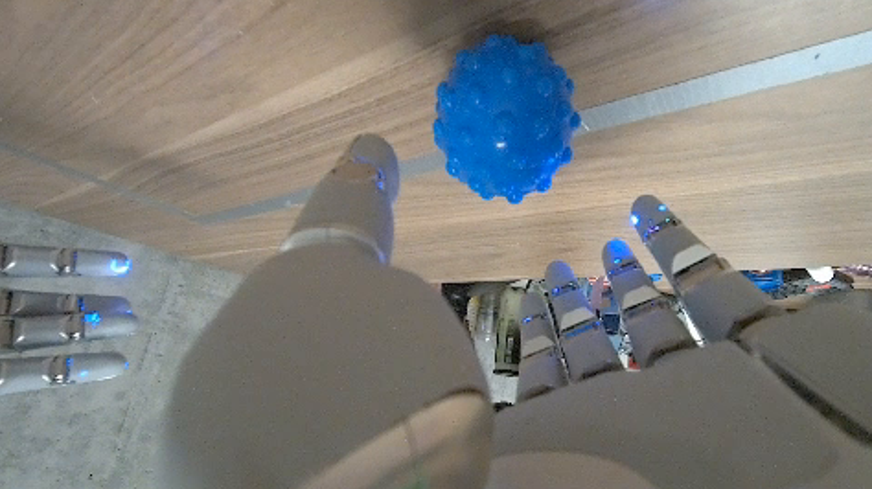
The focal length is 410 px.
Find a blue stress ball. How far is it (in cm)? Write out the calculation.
Position in the image: (506, 118)
Opposite edges: (437, 109), (572, 128)
Apparent span = sqrt((572 - 437)**2 + (128 - 109)**2) = 136 px
True span ~ 5.8 cm
Distance = focal length * true span / apparent span = 410 * 5.8 / 136 = 17.5 cm
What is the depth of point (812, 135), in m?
0.226
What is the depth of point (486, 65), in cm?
16.4
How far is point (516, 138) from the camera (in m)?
0.165
